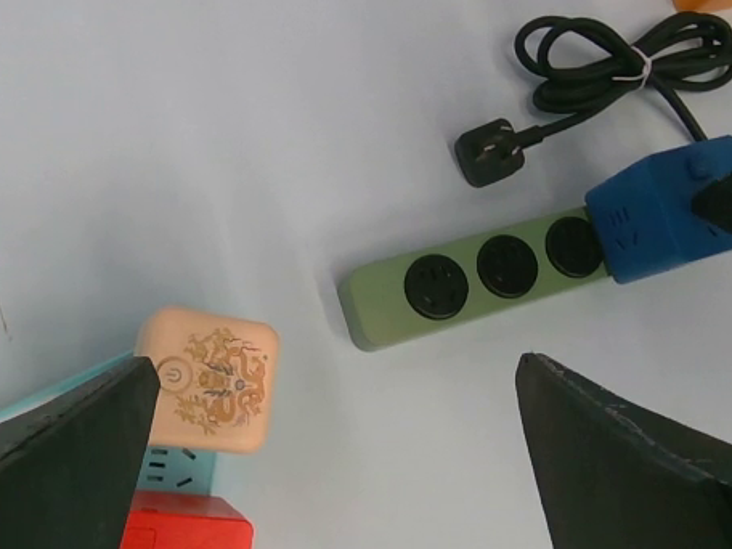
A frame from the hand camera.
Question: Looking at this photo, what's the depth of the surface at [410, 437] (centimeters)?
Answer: about 35.8 cm

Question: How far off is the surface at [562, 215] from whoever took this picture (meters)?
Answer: about 0.380 m

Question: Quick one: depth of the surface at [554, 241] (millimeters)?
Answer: about 372 mm

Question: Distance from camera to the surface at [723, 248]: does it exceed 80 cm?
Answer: no

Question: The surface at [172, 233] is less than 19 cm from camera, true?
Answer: no

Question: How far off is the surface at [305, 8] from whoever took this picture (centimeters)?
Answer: about 39.8 cm

